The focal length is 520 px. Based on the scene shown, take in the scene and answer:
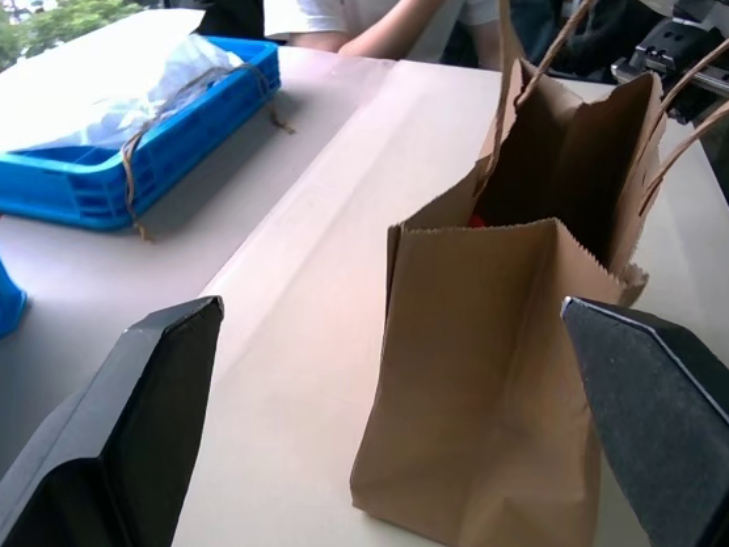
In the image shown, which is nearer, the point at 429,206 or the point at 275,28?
the point at 429,206

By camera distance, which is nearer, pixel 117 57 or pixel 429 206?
pixel 429 206

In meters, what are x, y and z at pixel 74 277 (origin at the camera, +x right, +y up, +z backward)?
(-0.199, -0.003, -0.346)

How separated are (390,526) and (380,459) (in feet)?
0.123

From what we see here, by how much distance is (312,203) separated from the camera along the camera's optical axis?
16.98 inches

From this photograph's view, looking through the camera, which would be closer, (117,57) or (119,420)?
(119,420)

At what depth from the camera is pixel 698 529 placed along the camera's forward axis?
6.4 centimetres

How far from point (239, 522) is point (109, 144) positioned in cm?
30.6

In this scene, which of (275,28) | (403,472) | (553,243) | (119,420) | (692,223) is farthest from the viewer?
(275,28)

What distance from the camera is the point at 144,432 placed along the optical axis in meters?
0.066

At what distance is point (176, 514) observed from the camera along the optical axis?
74mm

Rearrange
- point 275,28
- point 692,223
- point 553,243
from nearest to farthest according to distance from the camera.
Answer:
1. point 553,243
2. point 692,223
3. point 275,28

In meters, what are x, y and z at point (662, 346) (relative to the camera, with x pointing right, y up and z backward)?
(0.043, -0.011, -0.074)

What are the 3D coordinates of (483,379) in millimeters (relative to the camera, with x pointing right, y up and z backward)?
(43, -39, -189)

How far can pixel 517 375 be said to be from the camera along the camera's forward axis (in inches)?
7.35

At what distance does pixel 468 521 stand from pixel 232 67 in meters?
0.501

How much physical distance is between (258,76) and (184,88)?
114 millimetres

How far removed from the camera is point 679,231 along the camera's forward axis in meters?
0.400

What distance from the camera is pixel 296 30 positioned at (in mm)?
837

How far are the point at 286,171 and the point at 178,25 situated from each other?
0.203 meters

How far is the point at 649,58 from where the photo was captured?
0.343 metres

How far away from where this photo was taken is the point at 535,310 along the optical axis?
17.4 cm

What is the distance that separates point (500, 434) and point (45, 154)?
0.383 m
